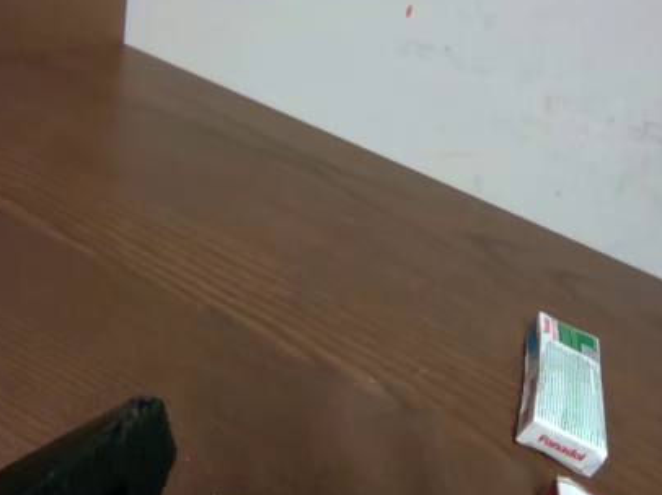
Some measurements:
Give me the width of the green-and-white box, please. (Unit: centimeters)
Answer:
Around 5.2 cm, I'd say.
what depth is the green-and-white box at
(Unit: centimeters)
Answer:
Estimated at 32.8 cm.
